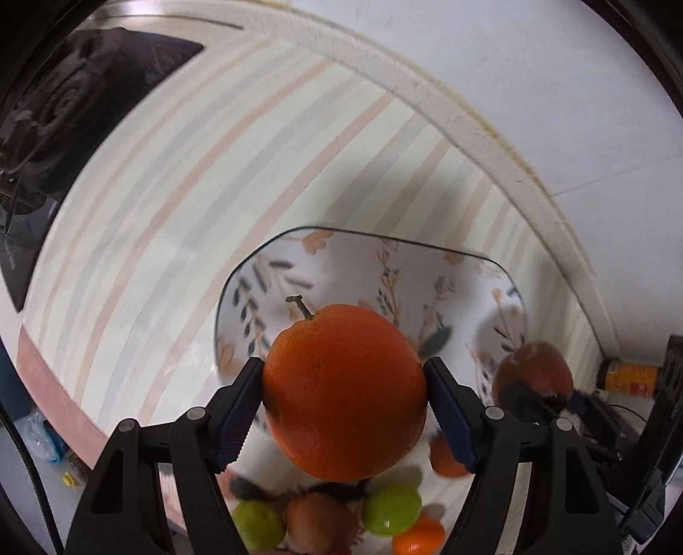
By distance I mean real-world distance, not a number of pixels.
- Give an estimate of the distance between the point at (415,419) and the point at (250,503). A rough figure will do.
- 198 mm
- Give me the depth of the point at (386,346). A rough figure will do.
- 97 mm
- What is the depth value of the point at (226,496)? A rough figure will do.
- 182 mm
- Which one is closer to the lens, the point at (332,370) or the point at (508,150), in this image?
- the point at (332,370)
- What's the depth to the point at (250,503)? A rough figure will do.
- 170 mm
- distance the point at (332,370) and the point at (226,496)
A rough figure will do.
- 230 mm
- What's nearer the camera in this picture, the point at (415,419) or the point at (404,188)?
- the point at (415,419)
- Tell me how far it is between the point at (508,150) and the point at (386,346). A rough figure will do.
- 255 mm
